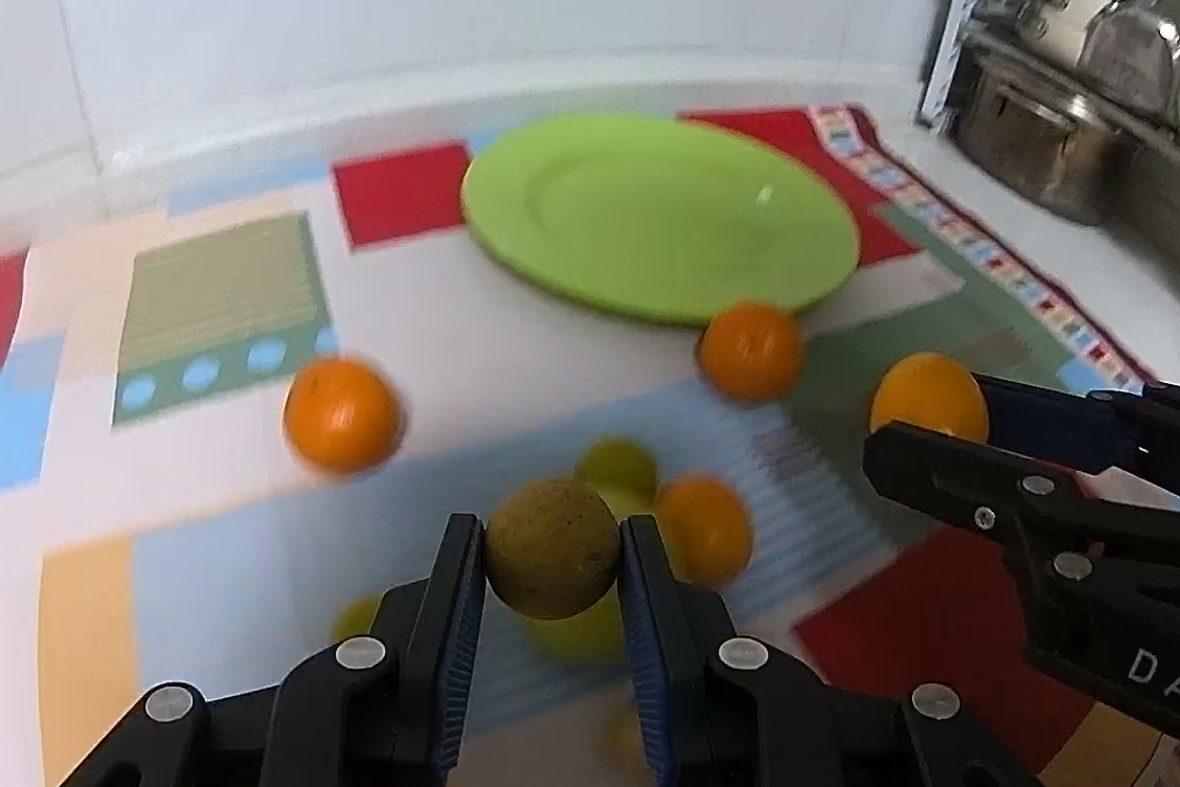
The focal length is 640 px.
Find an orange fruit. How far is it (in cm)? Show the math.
Location: (345, 417)
Edges: (286, 396), (400, 434)
Span in the image = √((400 − 286)² + (434 − 396)²) = 120 px
True span ≈ 4.1 cm
Depth = focal length × true span / span in the image = 640 × 4.1 / 120 = 21.9 cm
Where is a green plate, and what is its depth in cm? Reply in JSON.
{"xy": [653, 218], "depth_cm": 34.6}
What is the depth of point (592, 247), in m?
0.321
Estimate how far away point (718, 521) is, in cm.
18.0
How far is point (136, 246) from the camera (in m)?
0.310
